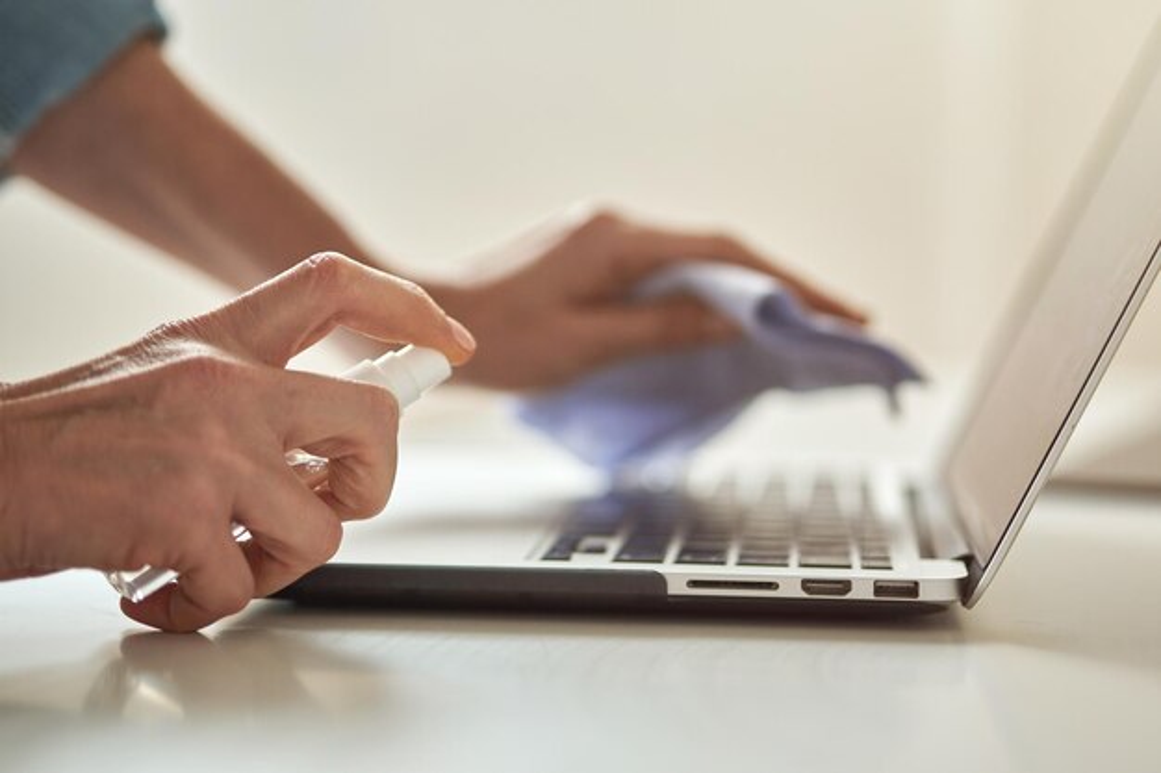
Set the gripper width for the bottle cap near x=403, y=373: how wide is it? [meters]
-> 0.017 m
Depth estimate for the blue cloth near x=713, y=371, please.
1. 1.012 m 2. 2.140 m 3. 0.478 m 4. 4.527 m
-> 1
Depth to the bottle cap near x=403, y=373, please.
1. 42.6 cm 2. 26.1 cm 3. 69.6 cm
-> 3
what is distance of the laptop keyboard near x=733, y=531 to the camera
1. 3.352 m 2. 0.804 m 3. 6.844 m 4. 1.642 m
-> 2
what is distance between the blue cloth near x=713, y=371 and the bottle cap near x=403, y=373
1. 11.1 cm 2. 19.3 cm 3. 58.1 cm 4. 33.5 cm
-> 4
